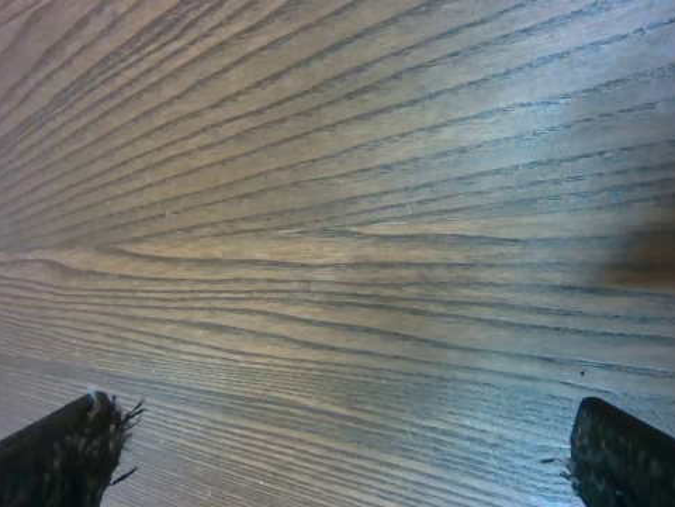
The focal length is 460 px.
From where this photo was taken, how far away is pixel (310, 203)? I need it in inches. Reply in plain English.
Pixel (310, 203) is at a depth of 6.5 in.

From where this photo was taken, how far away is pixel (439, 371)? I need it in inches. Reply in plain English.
Pixel (439, 371) is at a depth of 6.0 in.

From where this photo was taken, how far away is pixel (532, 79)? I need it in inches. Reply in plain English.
Pixel (532, 79) is at a depth of 4.7 in.

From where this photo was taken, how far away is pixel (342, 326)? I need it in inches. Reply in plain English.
Pixel (342, 326) is at a depth of 6.7 in.

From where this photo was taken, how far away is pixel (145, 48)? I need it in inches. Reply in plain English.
Pixel (145, 48) is at a depth of 7.6 in.

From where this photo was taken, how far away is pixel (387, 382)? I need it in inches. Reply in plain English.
Pixel (387, 382) is at a depth of 6.5 in.

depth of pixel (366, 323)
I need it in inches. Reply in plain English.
Measured from the camera, pixel (366, 323) is 6.5 in away.

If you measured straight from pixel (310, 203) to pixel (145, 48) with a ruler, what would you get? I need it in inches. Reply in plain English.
The distance from pixel (310, 203) to pixel (145, 48) is 4.0 in.

